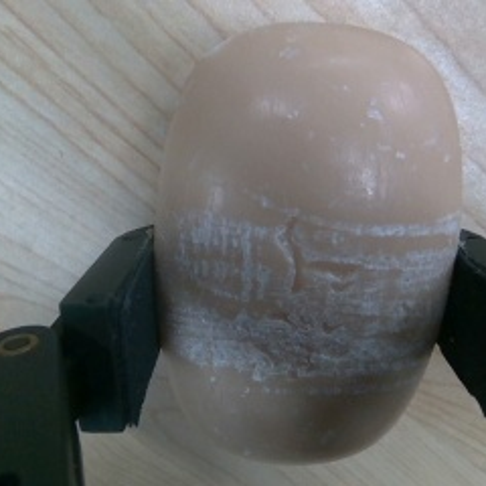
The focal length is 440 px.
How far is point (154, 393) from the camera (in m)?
0.117
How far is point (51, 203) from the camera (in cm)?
10.0
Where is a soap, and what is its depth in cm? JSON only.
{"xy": [310, 177], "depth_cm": 6.5}
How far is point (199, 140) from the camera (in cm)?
6.9
